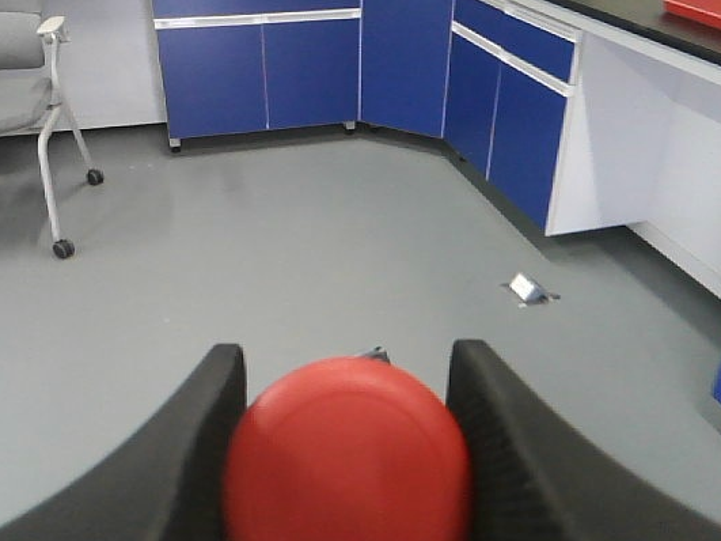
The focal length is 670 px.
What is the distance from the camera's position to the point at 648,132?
75.62 inches

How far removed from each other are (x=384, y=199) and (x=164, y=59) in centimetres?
97.6

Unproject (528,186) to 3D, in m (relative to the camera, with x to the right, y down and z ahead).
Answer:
(0.525, -0.262, 2.089)

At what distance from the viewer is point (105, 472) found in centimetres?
7.9

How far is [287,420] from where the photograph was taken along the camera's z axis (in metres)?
0.103

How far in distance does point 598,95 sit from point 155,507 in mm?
1923

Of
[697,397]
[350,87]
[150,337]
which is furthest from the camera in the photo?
[350,87]

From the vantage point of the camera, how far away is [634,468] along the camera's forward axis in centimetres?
140.1

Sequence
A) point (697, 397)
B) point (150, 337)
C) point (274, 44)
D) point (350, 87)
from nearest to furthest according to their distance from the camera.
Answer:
point (697, 397) → point (150, 337) → point (274, 44) → point (350, 87)

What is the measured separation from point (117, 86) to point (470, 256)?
5.541 feet

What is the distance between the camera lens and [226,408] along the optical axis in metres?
0.097

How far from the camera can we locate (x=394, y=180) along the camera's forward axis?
8.243 feet

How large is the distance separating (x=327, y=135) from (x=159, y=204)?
862mm

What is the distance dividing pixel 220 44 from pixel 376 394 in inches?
101.52

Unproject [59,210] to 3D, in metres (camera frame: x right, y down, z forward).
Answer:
(-1.039, -0.209, 2.296)

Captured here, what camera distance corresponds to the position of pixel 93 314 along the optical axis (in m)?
1.800

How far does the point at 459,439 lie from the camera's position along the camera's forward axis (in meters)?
0.110

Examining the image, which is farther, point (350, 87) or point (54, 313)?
point (350, 87)

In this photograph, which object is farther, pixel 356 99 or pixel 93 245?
pixel 356 99

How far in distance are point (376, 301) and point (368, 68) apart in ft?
3.988

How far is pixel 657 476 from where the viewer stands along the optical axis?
54.43 inches

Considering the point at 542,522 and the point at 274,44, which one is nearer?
the point at 542,522

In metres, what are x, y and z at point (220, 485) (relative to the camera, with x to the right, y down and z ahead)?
(-0.021, 0.032, 0.102)
